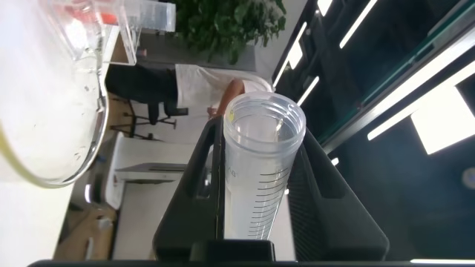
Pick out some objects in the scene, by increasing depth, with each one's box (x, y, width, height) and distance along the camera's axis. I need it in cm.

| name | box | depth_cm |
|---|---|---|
| white desk | [0, 0, 97, 266] | 23.8 |
| clear plastic container | [140, 0, 36, 32] | 26.8 |
| clear plastic container | [42, 0, 61, 61] | 29.4 |
| green leafy plant | [169, 0, 117, 64] | 258.7 |
| black office chair | [110, 99, 79, 42] | 292.7 |
| white desk | [109, 134, 186, 127] | 302.7 |

